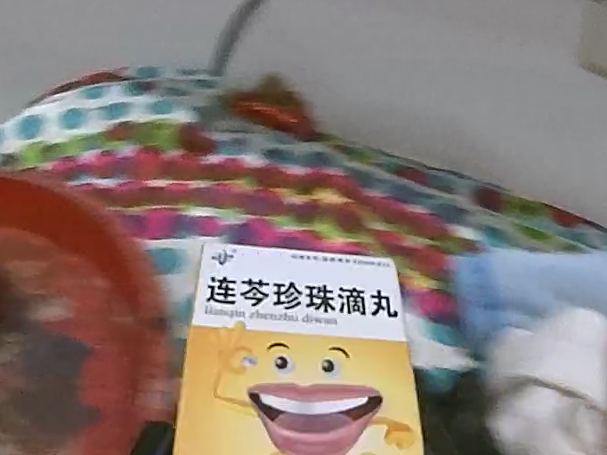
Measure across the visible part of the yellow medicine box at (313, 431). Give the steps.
Physical span ≈ 5.2 cm
Endpoints: (177, 423), (422, 439)
Apparent span = √((422 − 177)² + (439 − 423)²) = 246 px
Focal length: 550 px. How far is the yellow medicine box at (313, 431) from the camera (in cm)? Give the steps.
Distance = focal length × physical span ÷ apparent span = 550 × 5.2 ÷ 246 = 11.6 cm
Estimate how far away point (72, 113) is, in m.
0.398
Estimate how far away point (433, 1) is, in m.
0.341
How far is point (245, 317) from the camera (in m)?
0.128
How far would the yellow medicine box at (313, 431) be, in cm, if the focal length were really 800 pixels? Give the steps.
Distance = focal length × physical span ÷ apparent span = 800 × 5.2 ÷ 246 = 16.9 cm
